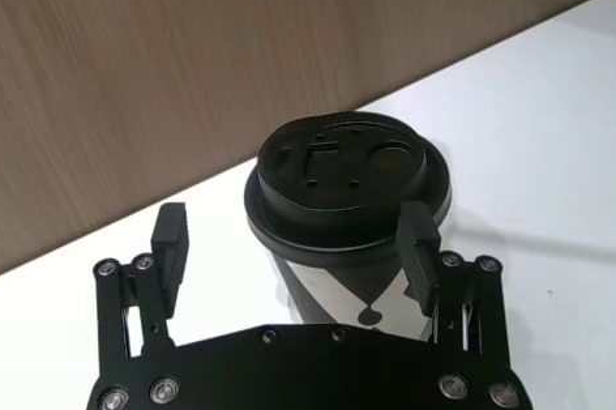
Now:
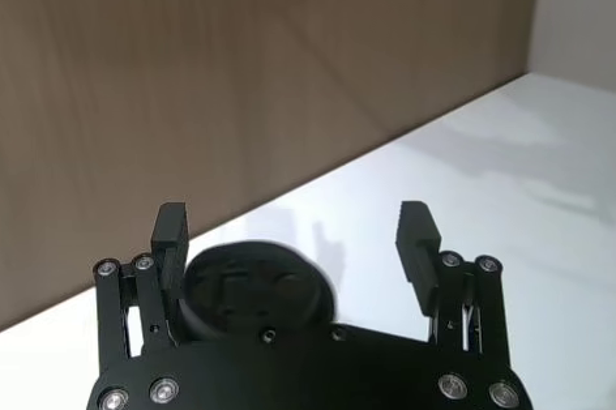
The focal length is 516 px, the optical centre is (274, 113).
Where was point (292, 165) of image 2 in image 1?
[418, 50]
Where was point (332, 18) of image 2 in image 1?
out of view
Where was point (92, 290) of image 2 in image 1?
[199, 185]
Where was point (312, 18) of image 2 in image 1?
out of view
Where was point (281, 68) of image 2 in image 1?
out of view
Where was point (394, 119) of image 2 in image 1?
out of view
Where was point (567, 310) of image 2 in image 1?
out of view
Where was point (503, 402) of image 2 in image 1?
on the gripper
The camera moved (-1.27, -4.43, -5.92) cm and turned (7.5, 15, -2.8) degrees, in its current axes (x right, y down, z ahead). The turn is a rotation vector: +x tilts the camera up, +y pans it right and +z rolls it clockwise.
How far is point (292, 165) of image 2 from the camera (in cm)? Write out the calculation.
Same point in image 1: (418, 50)
Lens distortion: small
With the camera's turn undone = (418, 50) rotated by (-7.5, -15, 2.8) degrees = (280, 123)
Disparity in y = 123 - 165 = -42 px
Pixels from centre = 123 - 113 = 10 px
Depth = (focal length × move down - pixels from centre × move ahead) / disparity = (516 × (-4.43) - 10 × (-5.92)) / (-42) = (-2285.88 - (-59.2)) / (-42) = -2226.68 / (-42) = 53.0 cm
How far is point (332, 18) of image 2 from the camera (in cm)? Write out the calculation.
Same point in image 1: out of view, so can't triangulate
Depth ≈ 50.0 cm
